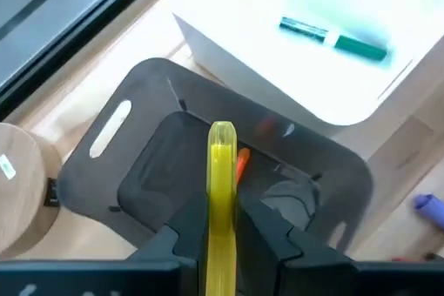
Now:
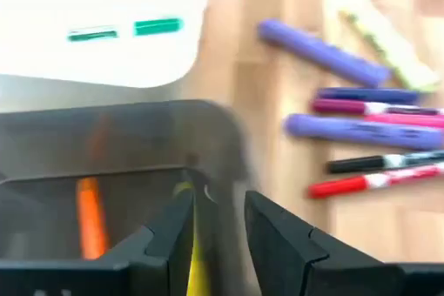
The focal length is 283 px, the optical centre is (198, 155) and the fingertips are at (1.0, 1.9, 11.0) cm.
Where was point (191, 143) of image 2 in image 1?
[325, 169]
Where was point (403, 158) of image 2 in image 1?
out of view
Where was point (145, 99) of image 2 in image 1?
[311, 126]
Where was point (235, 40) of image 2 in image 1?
[428, 95]
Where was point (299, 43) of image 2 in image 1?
out of view
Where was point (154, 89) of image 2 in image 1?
[325, 123]
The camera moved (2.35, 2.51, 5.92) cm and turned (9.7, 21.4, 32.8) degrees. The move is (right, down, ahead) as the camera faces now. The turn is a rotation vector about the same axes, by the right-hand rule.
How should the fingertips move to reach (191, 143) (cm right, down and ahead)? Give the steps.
In image 1: (325, 169)
Lens distortion: small
Without the rotation = (325, 169) rotated by (-9.7, -21.4, -32.8) degrees = (218, 175)
Shift in y = 175 - 143 = 32 px
Pixels from centre = 175 - 155 = 20 px
Depth = (focal length · move down - pixels from centre · move ahead) / shift = (283 · 2.51 - 20 · 5.92) / 32 = (710.33 - 118.4) / 32 = 591.93 / 32 = 18.5 cm
Right of the camera = (x - centre x) · depth / focal length = (191 - 198) · 18.5 / 283 = -0.5 cm
Down from the camera = (y - centre y) · depth / focal length = (143 - 155) · 18.5 / 283 = -0.8 cm
Offset = (right, down, depth) - fingertips = (-0.5, -0.8, 18.5) - (1.0, 1.9, 11.0) = (-1.5, -2.7, 7.5) cm
Is that point where the fingertips would close? no
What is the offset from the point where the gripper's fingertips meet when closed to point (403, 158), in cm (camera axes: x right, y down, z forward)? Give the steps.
In image 1: out of view, so can't triangulate
Depth ≈ 22.1 cm
Right of the camera ≈ 16.2 cm
Down from the camera ≈ 0.3 cm
Offset = (right, down, depth) - fingertips = (16.2, 0.3, 22.1) - (1.0, 1.9, 11.0) = (15.2, -1.6, 11.1) cm
Is that point where the fingertips would close? no
